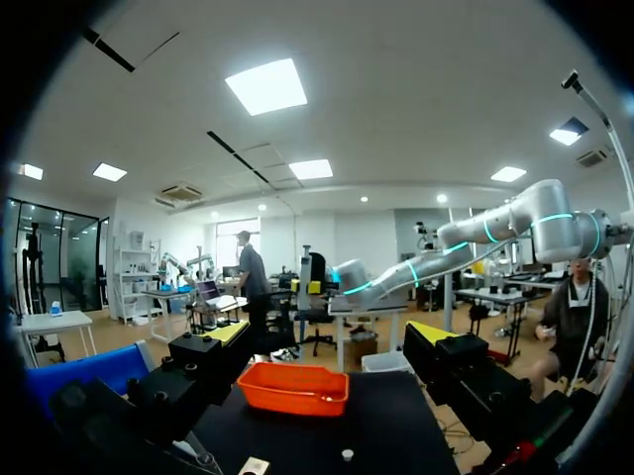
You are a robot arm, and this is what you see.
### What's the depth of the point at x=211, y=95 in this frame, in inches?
50.8 in or so.

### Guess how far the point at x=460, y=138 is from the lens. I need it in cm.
About 203.3 cm from the camera.

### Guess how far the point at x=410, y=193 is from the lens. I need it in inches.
Roughly 159.7 in from the viewpoint.

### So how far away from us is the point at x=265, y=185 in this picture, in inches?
It's about 145.6 in away.

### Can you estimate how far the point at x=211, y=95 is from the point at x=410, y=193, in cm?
That's roughly 392.3 cm.

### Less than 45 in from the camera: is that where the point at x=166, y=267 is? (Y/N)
N

